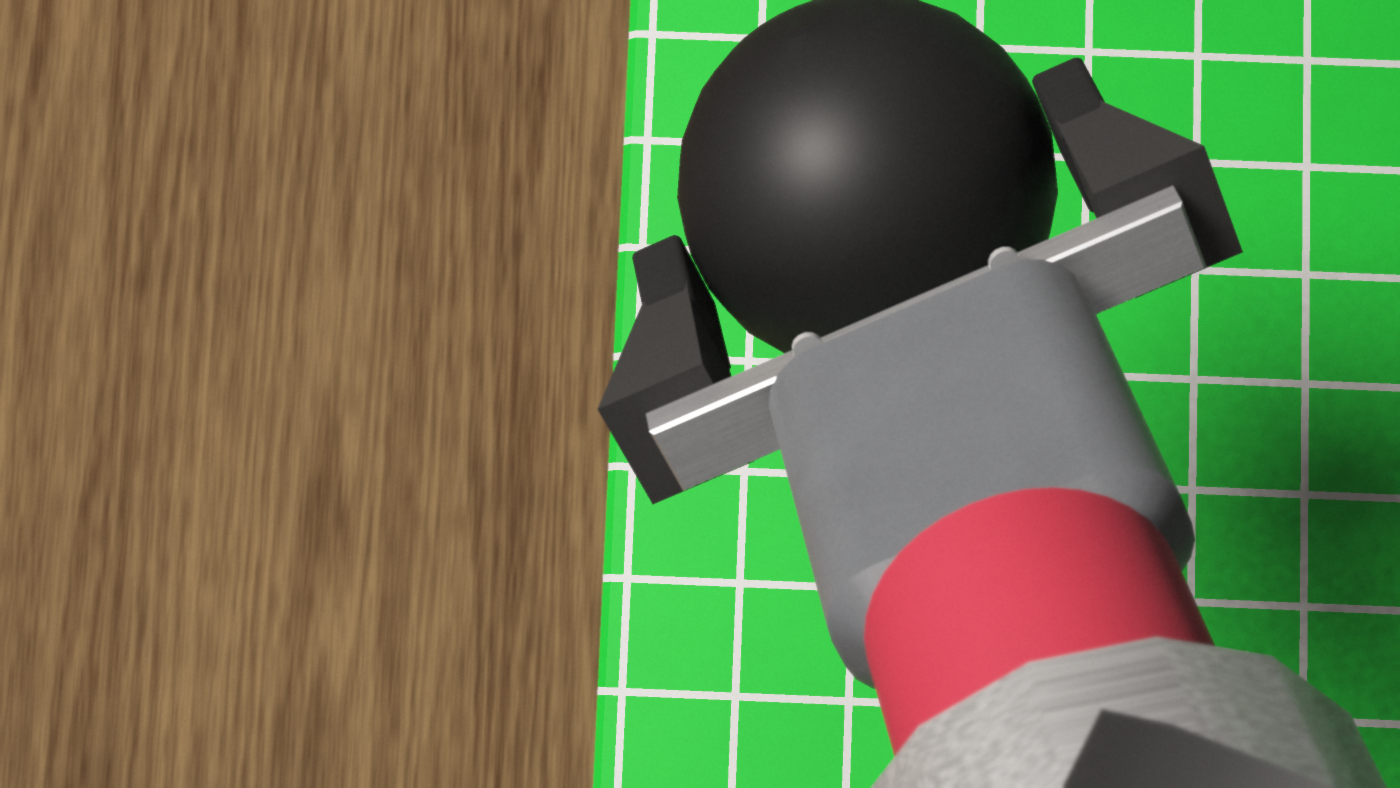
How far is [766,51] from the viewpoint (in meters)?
0.44

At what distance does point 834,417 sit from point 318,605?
1.04 meters

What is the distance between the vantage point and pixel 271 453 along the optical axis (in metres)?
1.41

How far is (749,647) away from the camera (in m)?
0.65

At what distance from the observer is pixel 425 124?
1.44m

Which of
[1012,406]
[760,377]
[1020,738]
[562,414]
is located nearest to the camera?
[1020,738]

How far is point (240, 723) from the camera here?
1387 mm

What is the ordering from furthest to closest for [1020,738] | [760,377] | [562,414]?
[562,414] → [760,377] → [1020,738]

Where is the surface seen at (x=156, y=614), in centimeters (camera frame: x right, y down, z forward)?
(-29.4, 11.9, 139.6)

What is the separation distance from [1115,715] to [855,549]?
97 mm

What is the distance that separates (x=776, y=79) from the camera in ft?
1.42

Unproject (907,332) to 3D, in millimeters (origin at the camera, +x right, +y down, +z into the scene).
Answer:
(32, -10, 399)

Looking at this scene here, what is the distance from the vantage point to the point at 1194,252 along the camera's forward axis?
0.41 metres

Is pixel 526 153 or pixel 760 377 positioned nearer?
pixel 760 377

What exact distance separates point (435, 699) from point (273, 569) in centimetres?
11.3

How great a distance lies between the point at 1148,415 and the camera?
2.166 feet

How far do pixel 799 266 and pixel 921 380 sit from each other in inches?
1.98

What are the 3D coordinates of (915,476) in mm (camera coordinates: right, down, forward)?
(31, 12, 373)

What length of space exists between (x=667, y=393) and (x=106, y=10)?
1099 mm

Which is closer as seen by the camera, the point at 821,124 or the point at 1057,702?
the point at 1057,702

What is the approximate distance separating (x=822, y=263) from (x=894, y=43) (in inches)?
1.54

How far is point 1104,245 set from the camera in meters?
0.41
